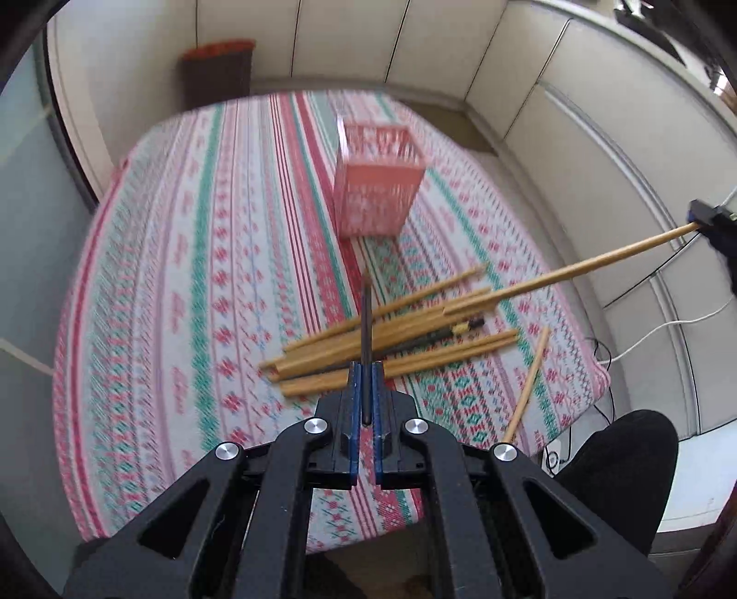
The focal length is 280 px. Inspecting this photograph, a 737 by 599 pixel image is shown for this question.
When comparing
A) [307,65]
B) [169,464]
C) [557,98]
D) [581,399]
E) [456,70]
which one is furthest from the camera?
[456,70]

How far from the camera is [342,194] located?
0.24m

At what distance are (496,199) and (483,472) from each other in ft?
1.36

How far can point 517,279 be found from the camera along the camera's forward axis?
0.32 meters

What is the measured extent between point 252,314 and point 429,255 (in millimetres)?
193

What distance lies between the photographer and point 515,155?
866mm

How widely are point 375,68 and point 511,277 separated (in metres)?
1.13

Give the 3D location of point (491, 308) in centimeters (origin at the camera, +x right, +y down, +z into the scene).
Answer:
(13.4, 0.8, 28.8)

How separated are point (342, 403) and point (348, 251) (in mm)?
211

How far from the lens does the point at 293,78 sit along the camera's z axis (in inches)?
34.97

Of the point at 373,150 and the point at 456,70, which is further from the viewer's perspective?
the point at 456,70

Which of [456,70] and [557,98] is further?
[456,70]

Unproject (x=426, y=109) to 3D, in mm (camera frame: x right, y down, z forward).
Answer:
(267, -885, 1077)

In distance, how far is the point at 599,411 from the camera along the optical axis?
0.54 m

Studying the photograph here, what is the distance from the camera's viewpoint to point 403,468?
6.8 centimetres

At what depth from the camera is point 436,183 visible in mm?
372

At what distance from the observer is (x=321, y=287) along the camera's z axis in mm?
261

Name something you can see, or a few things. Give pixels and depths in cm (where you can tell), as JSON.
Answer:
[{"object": "black chopstick", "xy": [365, 322]}, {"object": "patterned tablecloth", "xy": [207, 277], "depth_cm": 24.2}, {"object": "pink perforated basket", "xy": [375, 182], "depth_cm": 23.2}]
